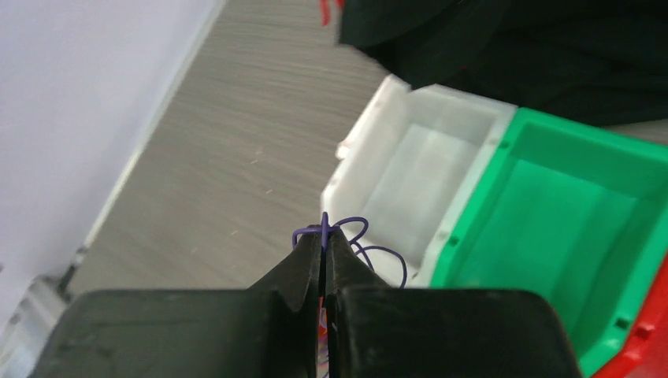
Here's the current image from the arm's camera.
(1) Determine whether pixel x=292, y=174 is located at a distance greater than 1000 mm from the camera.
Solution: no
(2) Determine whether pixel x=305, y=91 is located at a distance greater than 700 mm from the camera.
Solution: no
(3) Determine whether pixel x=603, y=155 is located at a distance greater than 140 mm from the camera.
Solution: yes
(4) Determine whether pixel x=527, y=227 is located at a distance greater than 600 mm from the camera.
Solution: no
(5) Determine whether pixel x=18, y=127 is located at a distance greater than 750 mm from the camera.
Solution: no
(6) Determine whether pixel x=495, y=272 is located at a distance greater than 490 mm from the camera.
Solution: no
